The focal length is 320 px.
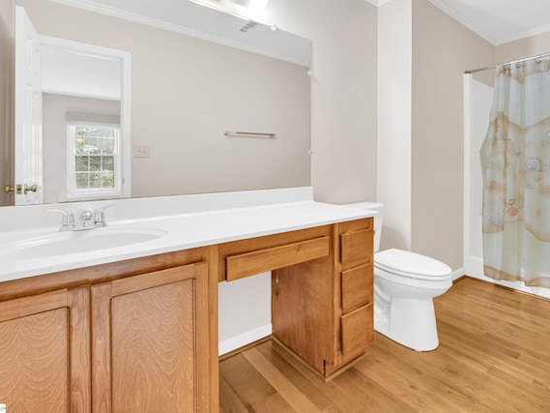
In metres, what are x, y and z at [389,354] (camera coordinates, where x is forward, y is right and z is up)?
(1.81, 0.66, -0.86)

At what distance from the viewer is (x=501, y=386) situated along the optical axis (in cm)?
151

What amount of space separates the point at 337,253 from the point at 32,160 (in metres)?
1.35

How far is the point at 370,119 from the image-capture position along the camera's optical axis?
97.4 inches

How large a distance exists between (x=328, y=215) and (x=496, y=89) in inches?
81.0

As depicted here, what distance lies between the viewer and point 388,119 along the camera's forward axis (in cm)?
245

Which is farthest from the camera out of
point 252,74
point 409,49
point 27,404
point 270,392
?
point 409,49

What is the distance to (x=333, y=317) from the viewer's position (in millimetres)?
1526

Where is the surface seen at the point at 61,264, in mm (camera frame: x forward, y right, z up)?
(839, -551, -150)

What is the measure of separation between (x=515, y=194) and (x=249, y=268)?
2385mm

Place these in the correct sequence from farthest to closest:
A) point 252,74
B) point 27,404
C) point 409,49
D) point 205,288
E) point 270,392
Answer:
point 409,49 → point 252,74 → point 270,392 → point 205,288 → point 27,404

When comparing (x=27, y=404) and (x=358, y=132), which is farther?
(x=358, y=132)

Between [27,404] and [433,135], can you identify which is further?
[433,135]

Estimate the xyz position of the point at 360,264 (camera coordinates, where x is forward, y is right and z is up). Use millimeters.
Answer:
(1621, 443, -301)

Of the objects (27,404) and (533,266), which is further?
(533,266)

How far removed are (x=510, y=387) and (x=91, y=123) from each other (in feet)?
7.60

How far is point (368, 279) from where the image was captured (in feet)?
5.48

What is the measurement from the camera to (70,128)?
1.37 m

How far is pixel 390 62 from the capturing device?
2402 millimetres

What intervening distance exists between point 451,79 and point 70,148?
2861mm

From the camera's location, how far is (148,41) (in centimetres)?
151

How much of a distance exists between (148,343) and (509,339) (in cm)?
211

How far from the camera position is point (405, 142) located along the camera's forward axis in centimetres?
235
